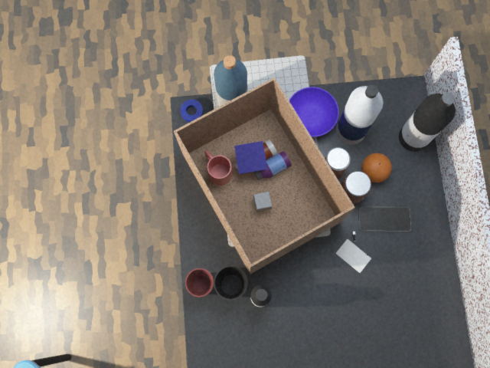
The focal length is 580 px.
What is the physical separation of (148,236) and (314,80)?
1009 millimetres

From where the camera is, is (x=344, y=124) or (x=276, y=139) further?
(x=276, y=139)

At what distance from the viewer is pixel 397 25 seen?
8.857 feet

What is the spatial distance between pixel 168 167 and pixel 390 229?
1.183 m

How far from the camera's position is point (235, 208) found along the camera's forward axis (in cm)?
167.9

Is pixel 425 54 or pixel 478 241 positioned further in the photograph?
pixel 425 54

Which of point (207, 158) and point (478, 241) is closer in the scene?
point (478, 241)

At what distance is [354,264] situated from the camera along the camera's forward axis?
5.391 feet

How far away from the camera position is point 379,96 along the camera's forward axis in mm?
1478

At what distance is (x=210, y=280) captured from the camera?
5.287 feet

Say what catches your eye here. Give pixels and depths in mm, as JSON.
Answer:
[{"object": "card", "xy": [353, 255], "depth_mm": 1648}, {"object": "bottle", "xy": [274, 165], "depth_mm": 1656}]

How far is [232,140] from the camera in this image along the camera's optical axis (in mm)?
1725

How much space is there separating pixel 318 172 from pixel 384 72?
4.043 feet

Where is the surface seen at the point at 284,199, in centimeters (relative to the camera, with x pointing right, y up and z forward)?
(11.4, -4.5, 168.4)

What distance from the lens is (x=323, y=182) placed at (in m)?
1.600

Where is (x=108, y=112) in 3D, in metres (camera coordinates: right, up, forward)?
(-0.611, 0.320, 2.613)

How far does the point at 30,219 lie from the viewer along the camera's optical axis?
8.219ft

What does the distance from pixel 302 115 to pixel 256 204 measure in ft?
1.027
